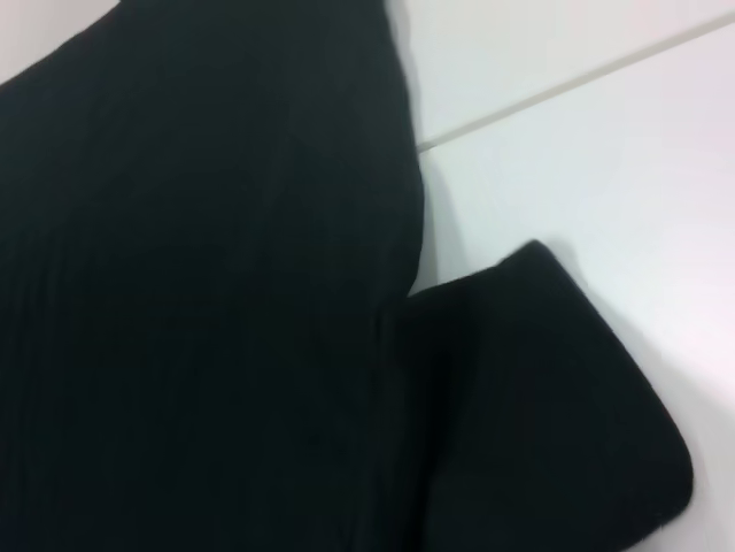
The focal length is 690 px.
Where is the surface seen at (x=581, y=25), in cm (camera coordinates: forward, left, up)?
(32.1, -9.5, 11.5)

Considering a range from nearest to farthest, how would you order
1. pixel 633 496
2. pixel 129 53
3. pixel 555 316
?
1. pixel 633 496
2. pixel 555 316
3. pixel 129 53

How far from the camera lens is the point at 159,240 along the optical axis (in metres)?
0.394

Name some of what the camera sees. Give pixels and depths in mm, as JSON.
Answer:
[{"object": "sleeve", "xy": [540, 403], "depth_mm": 237}]

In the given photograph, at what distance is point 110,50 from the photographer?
561mm

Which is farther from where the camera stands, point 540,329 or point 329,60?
point 329,60

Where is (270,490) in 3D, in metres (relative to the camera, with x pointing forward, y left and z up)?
(0.271, 0.040, -0.082)

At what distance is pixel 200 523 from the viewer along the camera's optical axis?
278 millimetres

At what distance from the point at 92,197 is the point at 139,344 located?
148mm

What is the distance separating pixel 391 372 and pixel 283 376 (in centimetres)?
5.6

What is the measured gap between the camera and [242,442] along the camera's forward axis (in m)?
0.289

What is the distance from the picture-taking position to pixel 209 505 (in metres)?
0.280

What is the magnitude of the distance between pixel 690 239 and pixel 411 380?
10.9cm

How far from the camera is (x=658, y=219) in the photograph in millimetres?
251

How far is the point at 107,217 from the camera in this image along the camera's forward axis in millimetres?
434

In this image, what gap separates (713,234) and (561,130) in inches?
3.24

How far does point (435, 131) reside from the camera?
33.3 centimetres

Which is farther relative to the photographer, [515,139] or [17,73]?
[17,73]
